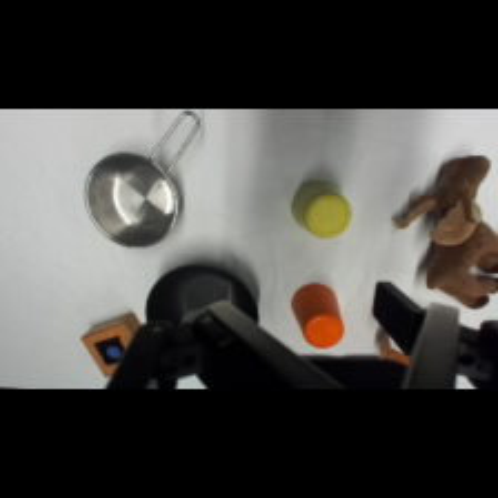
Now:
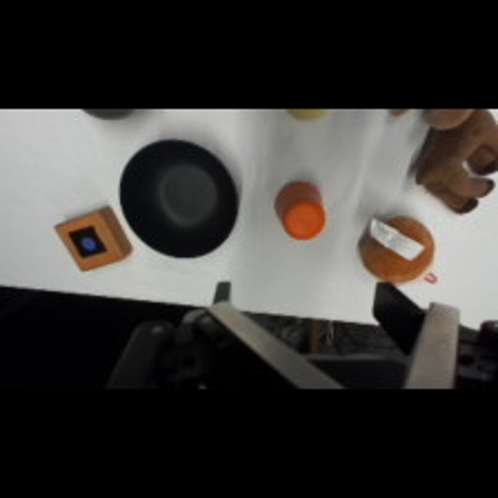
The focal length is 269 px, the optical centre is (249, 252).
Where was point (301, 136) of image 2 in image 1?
[313, 245]
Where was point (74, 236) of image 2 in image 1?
[100, 346]
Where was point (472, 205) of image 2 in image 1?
[484, 302]
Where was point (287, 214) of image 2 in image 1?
[308, 327]
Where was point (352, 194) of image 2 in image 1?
[365, 292]
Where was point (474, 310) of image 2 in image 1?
out of view
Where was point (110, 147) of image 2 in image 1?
[134, 262]
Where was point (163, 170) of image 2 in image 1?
[184, 280]
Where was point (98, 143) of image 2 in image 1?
[124, 259]
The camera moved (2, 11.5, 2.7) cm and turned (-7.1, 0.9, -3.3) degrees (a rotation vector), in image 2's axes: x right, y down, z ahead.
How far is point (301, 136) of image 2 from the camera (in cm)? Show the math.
In image 1: (313, 245)
Lens distortion: small
Without the rotation = (313, 245) rotated by (7.1, -0.9, 3.3) degrees = (310, 215)
Shift in y = 215 - 136 = 79 px
Pixels from centre = 215 - 252 = -37 px
Depth = (focal length * move down - pixels from centre * move ahead) / shift = (269 * 11.5 - (-37) * 2.7) / 79 = (3093.5 - (-99.9)) / 79 = 3193.4 / 79 = 40.4 cm
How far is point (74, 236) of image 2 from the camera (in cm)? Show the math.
In image 1: (100, 346)
Lens distortion: small
Without the rotation = (100, 346) rotated by (7.1, -0.9, 3.3) degrees = (95, 302)
Shift in y = 302 - 236 = 66 px
Pixels from centre = 302 - 252 = 50 px
Depth = (focal length * move down - pixels from centre * move ahead) / shift = (269 * 11.5 - 50 * 2.7) / 66 = (3093.5 - 135) / 66 = 2958.5 / 66 = 44.8 cm
